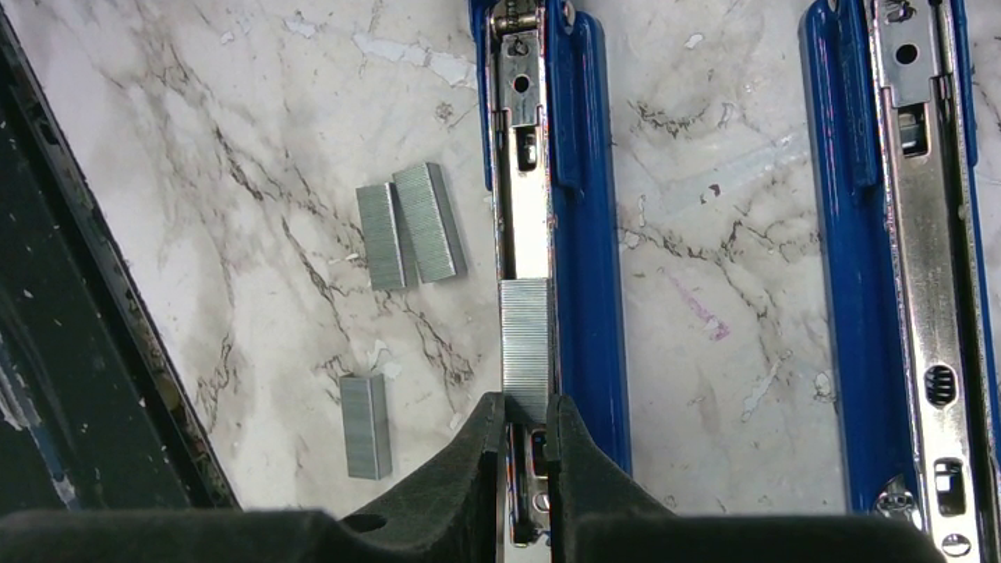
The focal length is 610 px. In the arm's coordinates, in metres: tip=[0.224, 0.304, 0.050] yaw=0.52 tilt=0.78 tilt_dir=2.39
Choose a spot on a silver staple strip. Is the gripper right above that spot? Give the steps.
Silver staple strip: at (526, 347)
Going straight down, the gripper lands at: (560, 385)
Error right in the image ≈ -0.002 m
Error up in the image ≈ 0.015 m
Image right, in the arm's axes = (cos(yaw), sin(yaw)) = (cos(0.52), sin(0.52)) = (0.868, 0.497)
Image up, in the arm's axes = (-sin(yaw), cos(yaw)) = (-0.497, 0.868)
Move = error right * image right + error up * image up = -0.002 * (0.868, 0.497) + 0.015 * (-0.497, 0.868) = (-0.009, 0.012) m
Target = tip + move = (0.224, 0.304) + (-0.009, 0.012) = (0.215, 0.316) m
Distance to move = sqrt((-0.009)^2 + 0.012^2) = 0.015 m
Lined up (within 0.02 m)? 0.015 < 0.02, so yes
